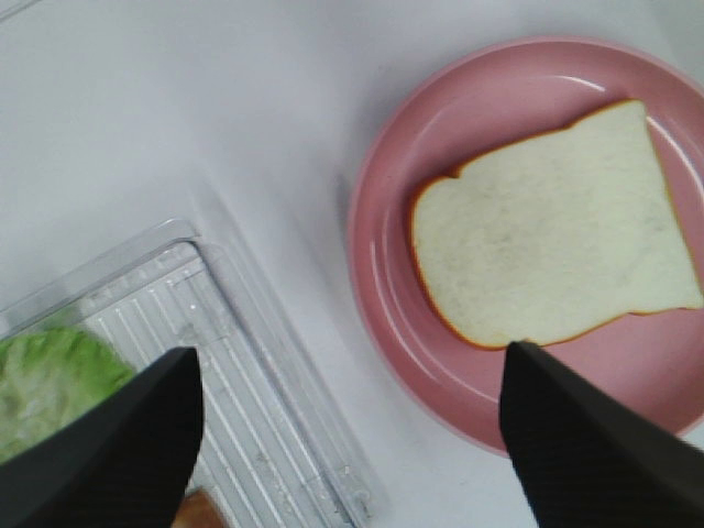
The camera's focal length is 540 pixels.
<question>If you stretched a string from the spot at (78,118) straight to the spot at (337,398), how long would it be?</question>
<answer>My estimate is 21.1 centimeters.</answer>
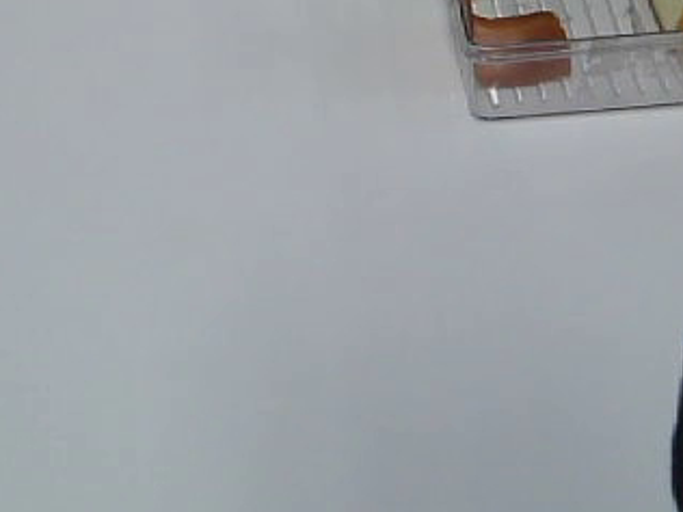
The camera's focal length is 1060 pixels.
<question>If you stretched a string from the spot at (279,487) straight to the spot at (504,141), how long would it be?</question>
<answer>My estimate is 18.0 centimeters.</answer>
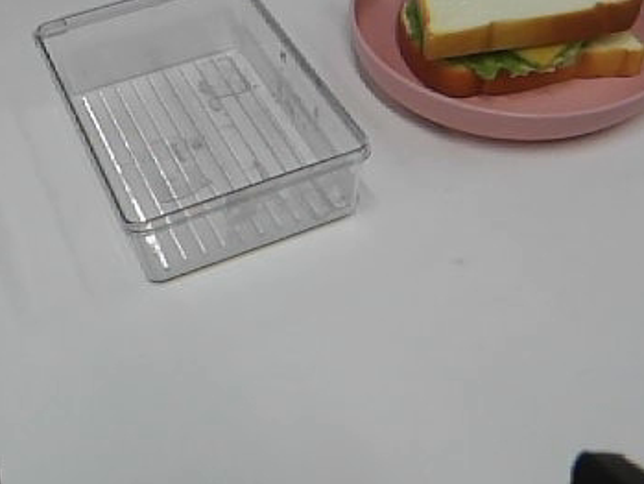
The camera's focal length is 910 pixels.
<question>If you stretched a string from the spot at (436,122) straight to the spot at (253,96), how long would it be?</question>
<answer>My estimate is 11.5 centimeters.</answer>
